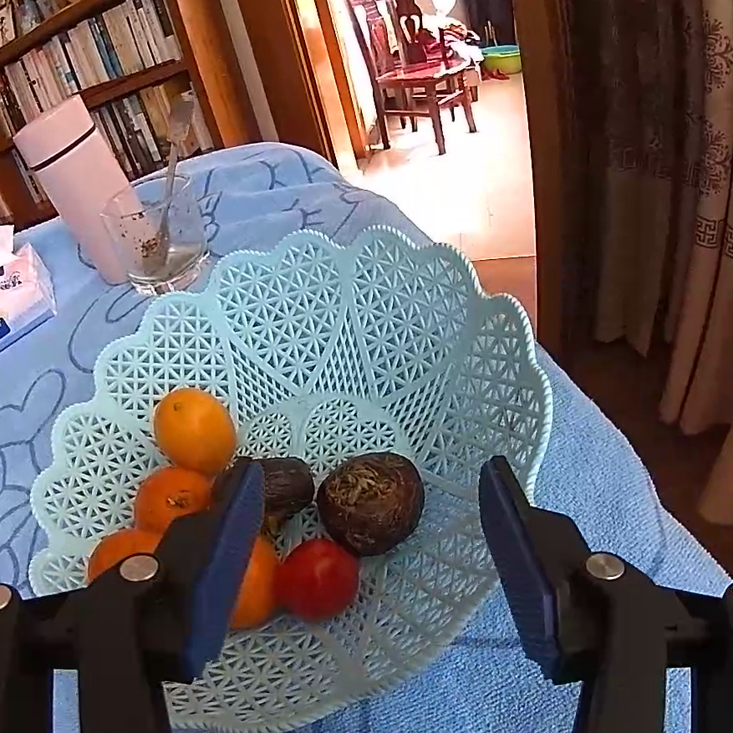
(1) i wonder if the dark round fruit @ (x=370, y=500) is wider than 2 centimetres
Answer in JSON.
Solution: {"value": true}
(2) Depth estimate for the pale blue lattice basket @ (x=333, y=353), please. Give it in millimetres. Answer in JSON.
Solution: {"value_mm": 249}
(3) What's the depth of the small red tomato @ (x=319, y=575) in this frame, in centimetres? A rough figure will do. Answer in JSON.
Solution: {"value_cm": 16}
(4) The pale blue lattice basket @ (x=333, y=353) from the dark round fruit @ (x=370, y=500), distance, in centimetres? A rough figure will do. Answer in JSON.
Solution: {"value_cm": 9}
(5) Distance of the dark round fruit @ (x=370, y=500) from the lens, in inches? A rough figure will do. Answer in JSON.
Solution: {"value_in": 7}
